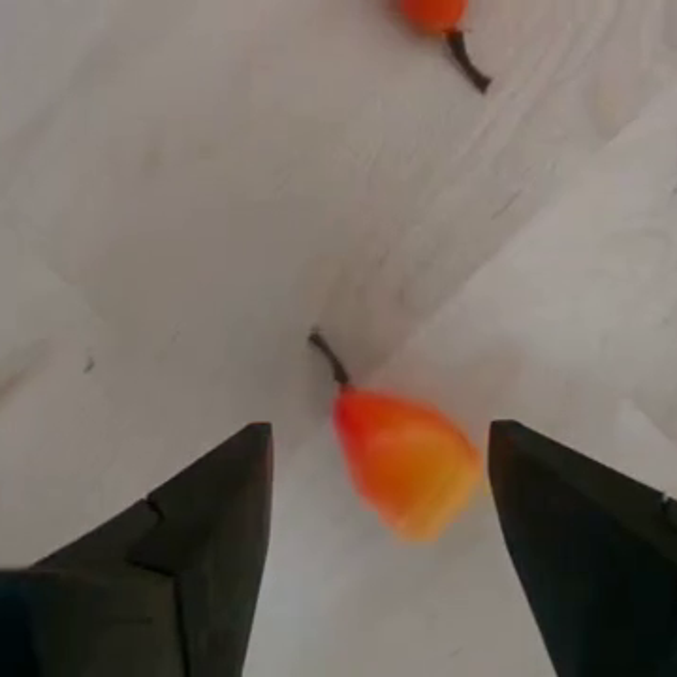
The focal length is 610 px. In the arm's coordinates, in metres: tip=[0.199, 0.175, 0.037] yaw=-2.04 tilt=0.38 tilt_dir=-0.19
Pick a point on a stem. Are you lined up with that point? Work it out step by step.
Stem: pixel (339, 369)
Where the gripper would land: (380, 425)
Offset right in the picture ≈ -0.010 m
Offset up in the picture ≈ 0.012 m
Picture right, in the arm's axes = (cos(yaw), sin(yaw)) = (cos(-2.04), sin(-2.04)) = (-0.452, -0.892)
Picture up, in the arm's axes = (-sin(yaw), cos(yaw)) = (0.892, -0.452)
Move = offset right × picture right + offset up × picture up = -0.010 × (-0.452, -0.892) + 0.012 × (0.892, -0.452) = (0.015, 0.003) m
Goal = tip + move = (0.199, 0.175) + (0.015, 0.003) = (0.214, 0.178) m
Length of the move = √(0.015² + 0.003²) = 0.015 m
Lined up (within 0.02 m)? 0.015 < 0.02, so yes
